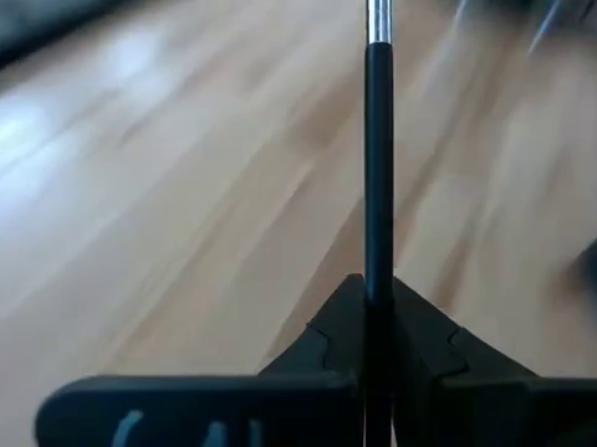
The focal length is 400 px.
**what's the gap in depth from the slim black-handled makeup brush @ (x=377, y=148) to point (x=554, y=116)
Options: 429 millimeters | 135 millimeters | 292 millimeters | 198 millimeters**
292 millimeters

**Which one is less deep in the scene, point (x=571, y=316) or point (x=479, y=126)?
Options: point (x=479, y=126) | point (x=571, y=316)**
point (x=571, y=316)

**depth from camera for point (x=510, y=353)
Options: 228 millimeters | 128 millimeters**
228 millimeters

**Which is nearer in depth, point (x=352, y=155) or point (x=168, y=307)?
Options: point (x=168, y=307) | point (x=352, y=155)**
point (x=168, y=307)

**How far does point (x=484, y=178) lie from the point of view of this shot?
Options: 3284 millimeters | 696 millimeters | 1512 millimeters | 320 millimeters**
320 millimeters

